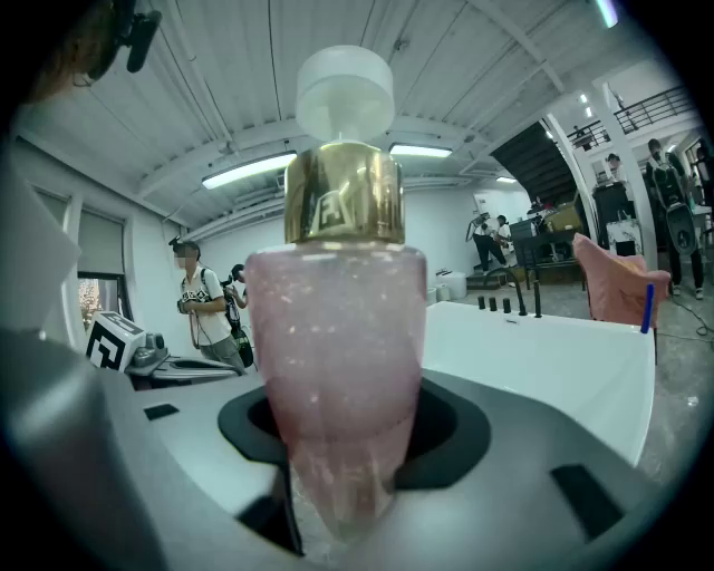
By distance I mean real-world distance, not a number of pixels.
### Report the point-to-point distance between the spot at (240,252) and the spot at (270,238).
Just about 0.65 meters.

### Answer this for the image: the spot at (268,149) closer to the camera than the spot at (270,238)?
Yes.

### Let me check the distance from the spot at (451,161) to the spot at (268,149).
~3.72 meters

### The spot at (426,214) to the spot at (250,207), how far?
Close to 3.63 meters.

